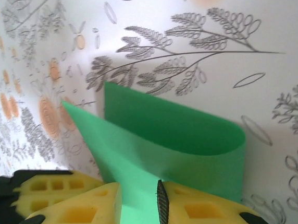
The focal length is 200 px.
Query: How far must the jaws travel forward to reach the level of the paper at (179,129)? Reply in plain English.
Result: Roughly 0.016 m.
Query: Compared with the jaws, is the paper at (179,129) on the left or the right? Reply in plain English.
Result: Should be right.
